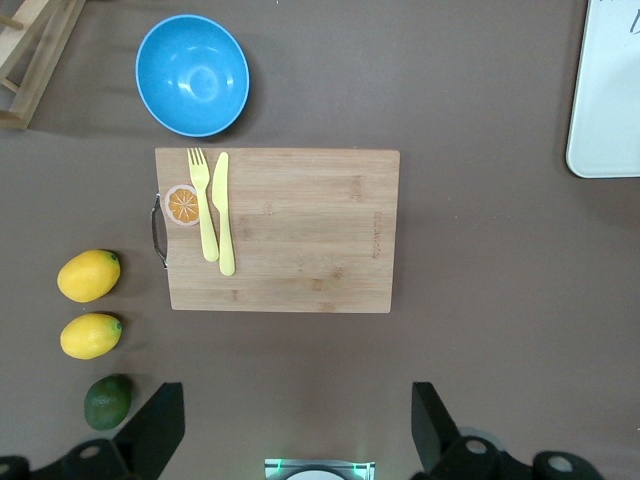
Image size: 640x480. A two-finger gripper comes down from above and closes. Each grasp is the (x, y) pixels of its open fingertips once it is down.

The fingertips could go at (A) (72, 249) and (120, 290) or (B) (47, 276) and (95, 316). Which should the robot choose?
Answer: A

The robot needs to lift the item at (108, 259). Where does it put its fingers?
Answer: [[75, 248], [112, 297]]

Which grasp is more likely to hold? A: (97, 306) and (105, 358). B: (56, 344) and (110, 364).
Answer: A

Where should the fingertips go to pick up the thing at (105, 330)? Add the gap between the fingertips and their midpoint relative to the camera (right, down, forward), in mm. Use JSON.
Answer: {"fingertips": [[75, 312], [109, 354]], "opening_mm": 80, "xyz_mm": [-344, 133, 574]}

